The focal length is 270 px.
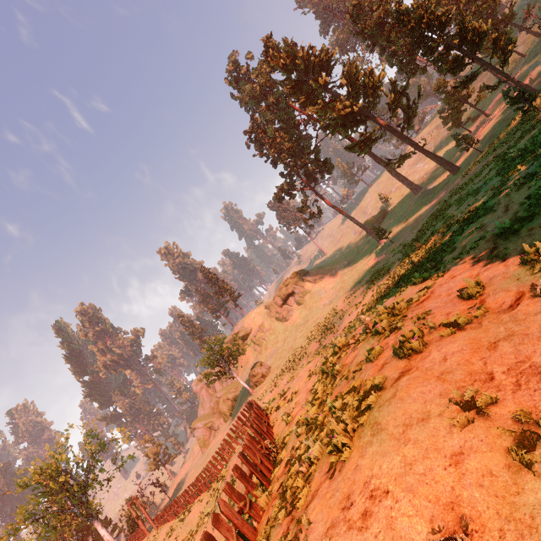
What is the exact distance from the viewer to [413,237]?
92.4ft

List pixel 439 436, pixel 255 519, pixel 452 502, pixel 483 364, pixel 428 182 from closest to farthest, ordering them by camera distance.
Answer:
pixel 452 502
pixel 439 436
pixel 483 364
pixel 255 519
pixel 428 182

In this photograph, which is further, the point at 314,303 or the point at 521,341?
the point at 314,303

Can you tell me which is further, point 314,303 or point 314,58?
point 314,303

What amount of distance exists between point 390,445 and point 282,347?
41479 mm

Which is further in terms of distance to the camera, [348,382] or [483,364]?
[348,382]

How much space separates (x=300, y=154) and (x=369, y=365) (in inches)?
1722

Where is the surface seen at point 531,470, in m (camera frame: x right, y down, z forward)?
(3.01, 2.30, 3.12)

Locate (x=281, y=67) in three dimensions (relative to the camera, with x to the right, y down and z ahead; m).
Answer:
(1.61, -28.61, 38.06)

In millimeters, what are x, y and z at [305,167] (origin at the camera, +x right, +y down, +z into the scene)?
(5937, -17383, 45781)

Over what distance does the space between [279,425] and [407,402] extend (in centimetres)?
848

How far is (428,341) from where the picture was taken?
6.23 m

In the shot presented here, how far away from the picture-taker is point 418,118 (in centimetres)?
7156

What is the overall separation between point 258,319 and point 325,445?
50567 millimetres

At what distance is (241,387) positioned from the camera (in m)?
49.8

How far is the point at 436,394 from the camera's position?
4.73 m

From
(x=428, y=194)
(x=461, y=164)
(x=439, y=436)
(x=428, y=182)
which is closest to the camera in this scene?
(x=439, y=436)

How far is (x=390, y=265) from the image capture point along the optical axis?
89.9 feet

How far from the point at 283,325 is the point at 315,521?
47.0 m

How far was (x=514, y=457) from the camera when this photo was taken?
10.8ft

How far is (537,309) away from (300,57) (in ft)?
139

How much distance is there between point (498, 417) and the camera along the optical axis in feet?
12.7

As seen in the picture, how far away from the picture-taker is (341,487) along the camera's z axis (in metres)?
4.60
